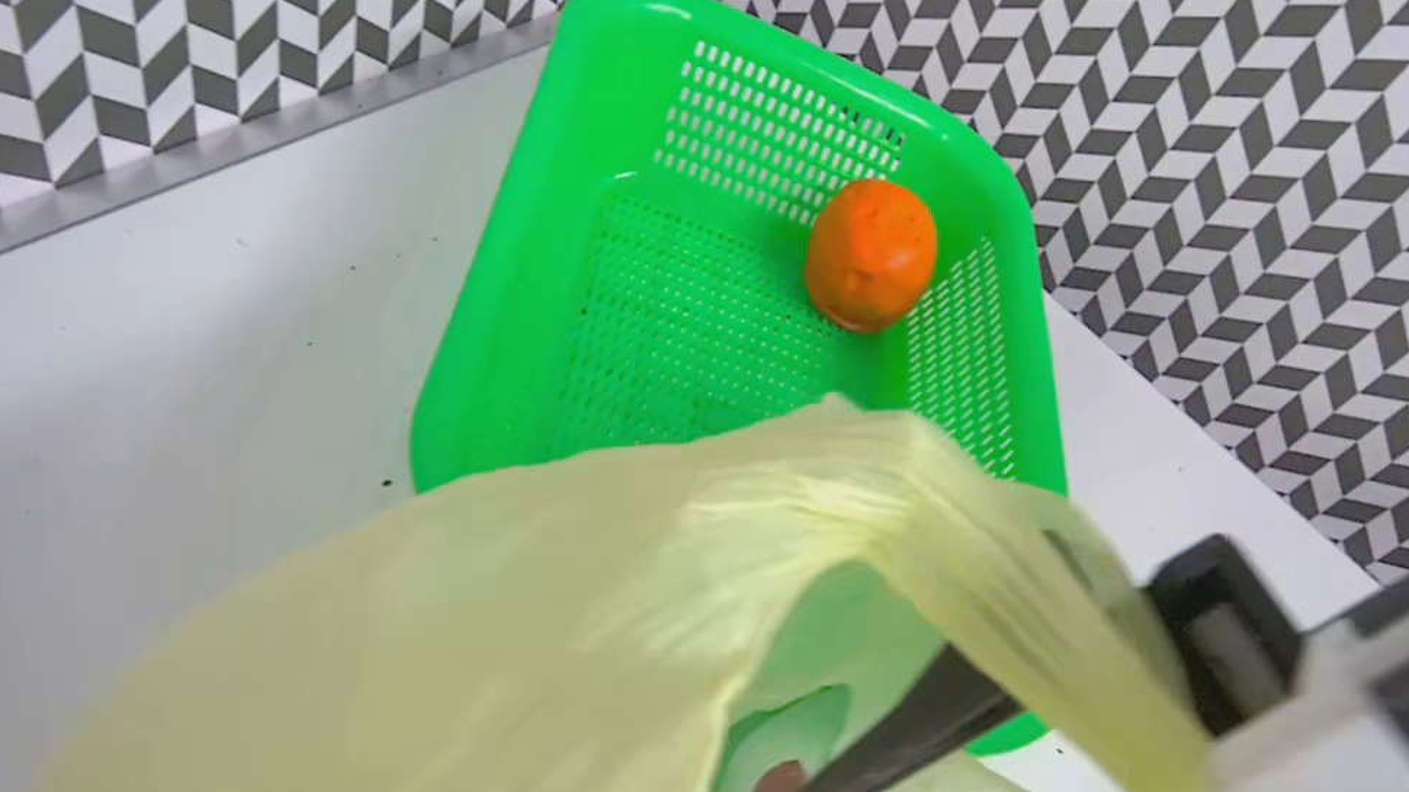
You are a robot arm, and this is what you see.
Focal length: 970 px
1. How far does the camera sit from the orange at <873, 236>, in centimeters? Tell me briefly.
The orange at <873, 236> has a depth from the camera of 51.8cm.
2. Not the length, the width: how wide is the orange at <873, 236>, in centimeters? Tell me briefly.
Edge to edge, the orange at <873, 236> spans 6.7cm.
